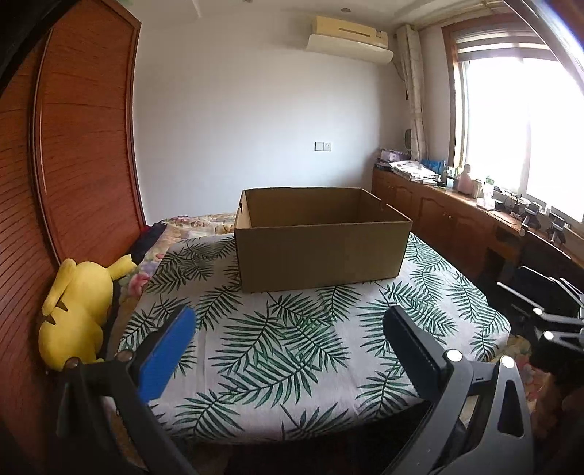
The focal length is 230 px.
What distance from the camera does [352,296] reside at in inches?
14.50

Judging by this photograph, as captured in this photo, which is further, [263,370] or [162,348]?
[263,370]

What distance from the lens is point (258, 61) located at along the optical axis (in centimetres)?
157.7

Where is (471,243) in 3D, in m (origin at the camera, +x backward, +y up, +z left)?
(-1.094, -0.006, -1.160)

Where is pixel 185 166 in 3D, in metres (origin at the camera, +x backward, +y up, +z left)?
(-1.926, 0.737, 1.023)

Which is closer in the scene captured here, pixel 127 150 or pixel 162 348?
pixel 162 348

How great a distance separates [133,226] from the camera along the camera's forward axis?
103.6 centimetres

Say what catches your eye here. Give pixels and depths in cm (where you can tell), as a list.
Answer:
- low wooden cabinet (456,216): 120.3 cm
- open brown cardboard box (321,249): 35.0 cm
- wooden wardrobe (73,146)
- leaf-print cloth (292,347): 27.6 cm
- yellow plush toy (77,311)

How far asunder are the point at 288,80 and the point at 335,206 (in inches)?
72.51

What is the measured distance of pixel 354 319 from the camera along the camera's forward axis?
322mm

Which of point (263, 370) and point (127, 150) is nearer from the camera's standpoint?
point (263, 370)

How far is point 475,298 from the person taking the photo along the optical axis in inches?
12.95

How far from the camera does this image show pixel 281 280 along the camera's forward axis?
36.9 cm

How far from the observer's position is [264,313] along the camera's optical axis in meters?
0.335

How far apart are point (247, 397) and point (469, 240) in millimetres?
1513

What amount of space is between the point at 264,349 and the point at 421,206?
1755 millimetres

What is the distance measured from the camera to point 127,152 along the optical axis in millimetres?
918

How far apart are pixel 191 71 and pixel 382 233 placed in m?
2.235
